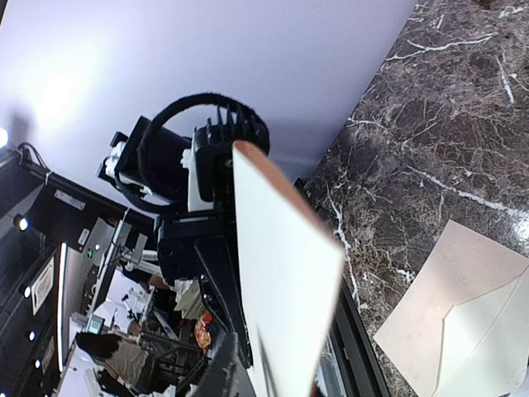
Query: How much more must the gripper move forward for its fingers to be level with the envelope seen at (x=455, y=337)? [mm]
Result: Roughly 60 mm
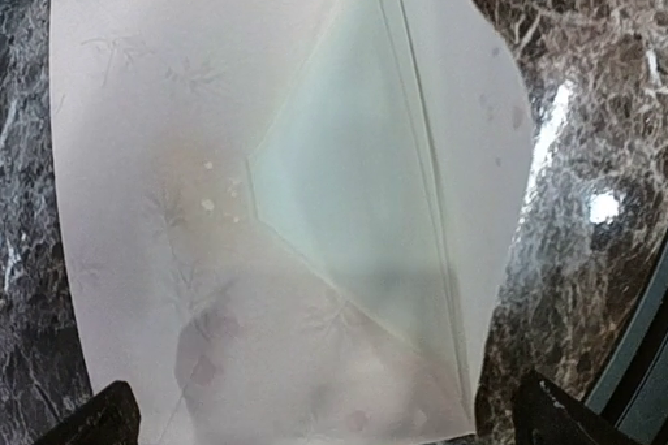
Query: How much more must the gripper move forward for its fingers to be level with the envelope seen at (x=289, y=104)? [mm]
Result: Roughly 54 mm
